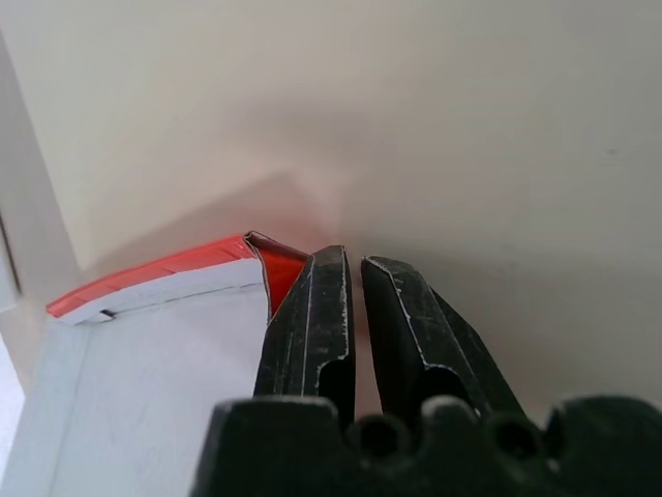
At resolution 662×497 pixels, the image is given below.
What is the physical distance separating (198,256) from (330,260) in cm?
4.5

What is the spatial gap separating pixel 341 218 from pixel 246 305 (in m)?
0.047

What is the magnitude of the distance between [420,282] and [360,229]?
0.096 feet

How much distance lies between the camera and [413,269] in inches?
3.48

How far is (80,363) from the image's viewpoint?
0.207 m

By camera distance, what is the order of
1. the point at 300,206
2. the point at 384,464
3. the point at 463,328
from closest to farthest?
the point at 384,464
the point at 463,328
the point at 300,206

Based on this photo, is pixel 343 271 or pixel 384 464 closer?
pixel 384 464

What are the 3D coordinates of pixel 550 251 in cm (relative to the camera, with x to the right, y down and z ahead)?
(4.5, 0.1, 8.3)

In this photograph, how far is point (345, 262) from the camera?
8.9 centimetres

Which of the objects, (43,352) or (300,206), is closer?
(300,206)

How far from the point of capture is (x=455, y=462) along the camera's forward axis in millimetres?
52

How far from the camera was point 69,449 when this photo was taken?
0.666 ft

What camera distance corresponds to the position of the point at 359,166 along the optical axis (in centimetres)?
10.2

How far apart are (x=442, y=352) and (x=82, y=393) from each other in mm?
208

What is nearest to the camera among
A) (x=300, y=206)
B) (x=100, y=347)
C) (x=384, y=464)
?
(x=384, y=464)

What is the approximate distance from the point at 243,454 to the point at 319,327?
22 mm

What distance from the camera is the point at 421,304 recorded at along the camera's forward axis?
0.074 metres

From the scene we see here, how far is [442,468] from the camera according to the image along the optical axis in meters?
0.051

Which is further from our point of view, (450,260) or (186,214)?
(186,214)

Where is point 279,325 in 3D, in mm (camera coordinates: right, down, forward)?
(-8, 13, 70)

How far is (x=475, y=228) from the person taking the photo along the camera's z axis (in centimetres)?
8.9

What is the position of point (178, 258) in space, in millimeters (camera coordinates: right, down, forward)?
(-43, 3, 119)

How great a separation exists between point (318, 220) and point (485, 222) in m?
0.044
